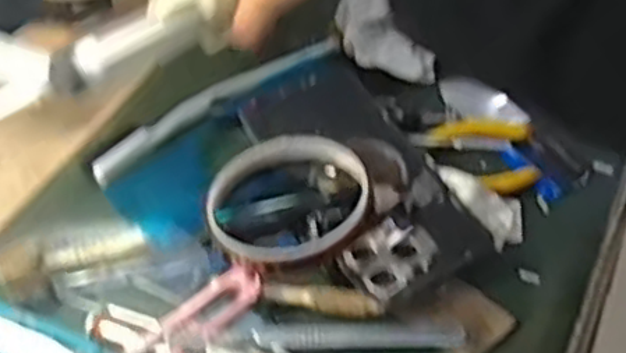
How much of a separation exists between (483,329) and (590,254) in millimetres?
73

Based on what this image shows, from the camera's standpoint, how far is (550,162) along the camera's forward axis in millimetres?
474

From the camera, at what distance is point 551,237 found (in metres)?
0.431

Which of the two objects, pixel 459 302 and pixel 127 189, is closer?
pixel 459 302

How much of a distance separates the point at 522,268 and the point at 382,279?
0.237 feet

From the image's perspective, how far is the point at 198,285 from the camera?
16.47 inches

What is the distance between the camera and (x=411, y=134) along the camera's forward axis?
481 mm

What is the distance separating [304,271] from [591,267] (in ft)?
0.466

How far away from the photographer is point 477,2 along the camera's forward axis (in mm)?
354

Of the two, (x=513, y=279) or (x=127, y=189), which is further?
(x=127, y=189)

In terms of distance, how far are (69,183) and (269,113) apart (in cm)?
12.2

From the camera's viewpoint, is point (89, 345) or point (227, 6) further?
point (227, 6)

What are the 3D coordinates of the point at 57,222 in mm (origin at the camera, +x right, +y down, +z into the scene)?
(-139, 25, 468)

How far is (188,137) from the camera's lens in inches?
19.75

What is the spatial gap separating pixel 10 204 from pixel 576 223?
31.2 centimetres

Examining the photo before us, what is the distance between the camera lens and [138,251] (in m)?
0.447

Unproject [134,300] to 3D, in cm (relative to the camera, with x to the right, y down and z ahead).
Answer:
(-8.7, 6.1, 42.0)

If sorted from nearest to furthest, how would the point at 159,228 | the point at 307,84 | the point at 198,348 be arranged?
1. the point at 198,348
2. the point at 159,228
3. the point at 307,84

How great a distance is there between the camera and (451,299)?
16.12 inches

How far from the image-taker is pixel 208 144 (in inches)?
19.41

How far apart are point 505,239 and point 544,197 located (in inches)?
1.50

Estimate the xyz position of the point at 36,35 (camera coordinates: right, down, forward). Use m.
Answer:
(-0.184, -0.094, 0.569)

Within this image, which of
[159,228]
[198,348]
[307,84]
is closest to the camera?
[198,348]
